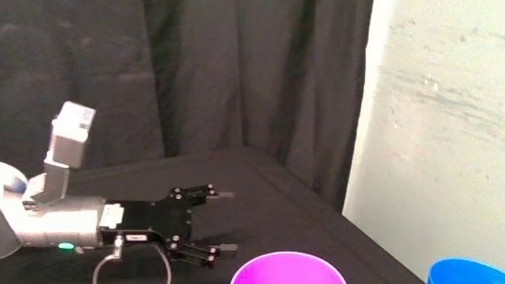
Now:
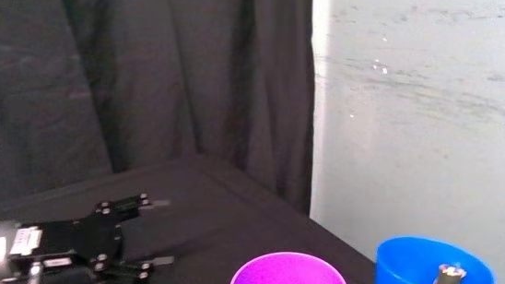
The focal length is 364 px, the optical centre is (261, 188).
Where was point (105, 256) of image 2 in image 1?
[178, 237]
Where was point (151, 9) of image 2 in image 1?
[219, 8]
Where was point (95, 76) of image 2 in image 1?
[160, 66]
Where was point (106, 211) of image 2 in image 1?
[178, 197]
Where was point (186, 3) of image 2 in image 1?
[252, 4]
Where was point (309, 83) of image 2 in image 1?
[358, 90]
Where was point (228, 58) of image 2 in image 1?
[283, 59]
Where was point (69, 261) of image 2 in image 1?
[145, 238]
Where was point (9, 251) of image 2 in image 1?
[99, 223]
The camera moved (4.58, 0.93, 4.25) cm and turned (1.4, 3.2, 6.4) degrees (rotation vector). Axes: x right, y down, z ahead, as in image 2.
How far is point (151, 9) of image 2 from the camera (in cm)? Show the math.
Match in image 1: (219, 8)
Lens distortion: small
With the camera's turn undone = (219, 8) rotated by (-1.4, -3.2, -6.4) degrees = (180, 24)
Shift in x = 180 - 151 = 29 px
Pixels from centre = 180 - 261 = -81 px
Depth = (focal length * move right - pixels from centre * move ahead) / shift = (364 * 4.58 - (-81) * 4.25) / 29 = (1667.12 - (-344.25)) / 29 = 2011.37 / 29 = 69.4 cm
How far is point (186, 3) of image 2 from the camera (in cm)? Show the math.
Match in image 1: (252, 4)
Lens distortion: small
With the camera's turn undone = (252, 4) rotated by (-1.4, -3.2, -6.4) degrees = (212, 17)
Shift in x = 212 - 186 = 26 px
Pixels from centre = 212 - 261 = -49 px
Depth = (focal length * move right - pixels from centre * move ahead) / shift = (364 * 4.58 - (-49) * 4.25) / 26 = (1667.12 - (-208.25)) / 26 = 1875.37 / 26 = 72.1 cm
